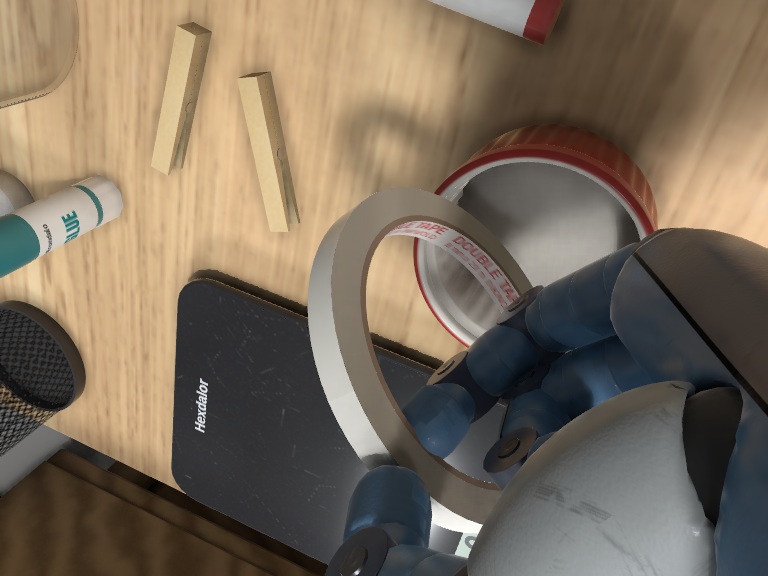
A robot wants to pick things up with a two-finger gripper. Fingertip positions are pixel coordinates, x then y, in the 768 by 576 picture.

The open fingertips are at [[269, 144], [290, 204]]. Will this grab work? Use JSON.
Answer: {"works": false, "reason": "too_narrow"}

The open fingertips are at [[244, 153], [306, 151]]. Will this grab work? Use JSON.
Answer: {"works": true}

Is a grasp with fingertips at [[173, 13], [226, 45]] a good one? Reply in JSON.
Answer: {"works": true}

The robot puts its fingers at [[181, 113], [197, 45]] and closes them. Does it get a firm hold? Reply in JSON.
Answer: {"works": false, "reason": "too_narrow"}

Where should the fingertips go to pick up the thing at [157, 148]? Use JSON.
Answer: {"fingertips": [[155, 84], [215, 117]]}

